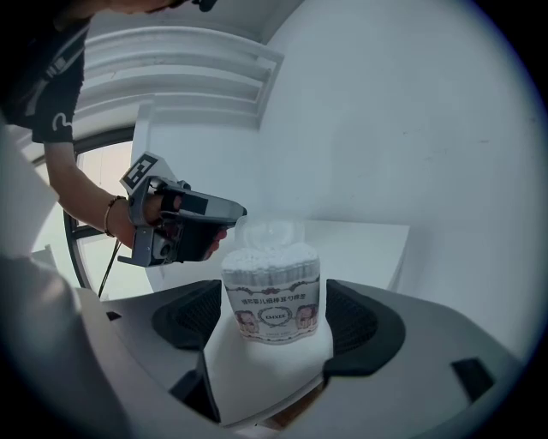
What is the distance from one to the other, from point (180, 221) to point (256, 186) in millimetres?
880

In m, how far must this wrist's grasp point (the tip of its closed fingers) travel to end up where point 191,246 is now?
0.126

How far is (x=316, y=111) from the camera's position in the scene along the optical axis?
526 mm

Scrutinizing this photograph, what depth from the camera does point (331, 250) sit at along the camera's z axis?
0.270 metres

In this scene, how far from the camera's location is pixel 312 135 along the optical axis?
1.916 feet

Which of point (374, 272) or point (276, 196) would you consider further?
point (276, 196)

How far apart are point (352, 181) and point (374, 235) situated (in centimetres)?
27.1

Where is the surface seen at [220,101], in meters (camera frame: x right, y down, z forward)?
(-0.450, -0.982, 0.827)

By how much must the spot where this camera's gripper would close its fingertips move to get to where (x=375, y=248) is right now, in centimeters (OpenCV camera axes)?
(22.2, 1.1, 12.3)

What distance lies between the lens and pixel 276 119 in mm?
780

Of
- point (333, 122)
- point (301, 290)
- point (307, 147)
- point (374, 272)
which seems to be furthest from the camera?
point (307, 147)

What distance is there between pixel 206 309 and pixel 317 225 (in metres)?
0.499

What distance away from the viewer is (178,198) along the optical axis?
0.135 metres

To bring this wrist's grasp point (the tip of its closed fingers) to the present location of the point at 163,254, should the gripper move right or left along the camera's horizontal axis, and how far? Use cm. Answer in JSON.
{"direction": "left", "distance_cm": 13.9}

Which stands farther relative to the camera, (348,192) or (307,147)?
(307,147)

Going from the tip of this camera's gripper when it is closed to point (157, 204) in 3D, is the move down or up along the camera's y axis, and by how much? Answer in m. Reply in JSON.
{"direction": "up", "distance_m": 0.070}

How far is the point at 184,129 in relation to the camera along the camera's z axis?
0.717 m

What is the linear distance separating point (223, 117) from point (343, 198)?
106.7cm

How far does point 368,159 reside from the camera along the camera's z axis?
39.7 centimetres

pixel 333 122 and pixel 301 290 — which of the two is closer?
pixel 301 290

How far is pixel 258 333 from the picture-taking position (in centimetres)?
7.5

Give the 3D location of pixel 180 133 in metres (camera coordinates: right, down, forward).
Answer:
(-0.666, -0.602, 0.704)

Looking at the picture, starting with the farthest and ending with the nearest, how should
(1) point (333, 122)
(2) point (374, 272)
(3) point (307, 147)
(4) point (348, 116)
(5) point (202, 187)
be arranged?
(5) point (202, 187) > (3) point (307, 147) > (1) point (333, 122) > (4) point (348, 116) > (2) point (374, 272)

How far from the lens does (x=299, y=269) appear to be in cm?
7.0

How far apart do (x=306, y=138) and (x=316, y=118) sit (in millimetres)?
113

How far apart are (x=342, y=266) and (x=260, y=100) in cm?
131.9

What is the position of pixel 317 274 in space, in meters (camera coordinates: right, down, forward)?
(0.027, 0.035, 0.074)
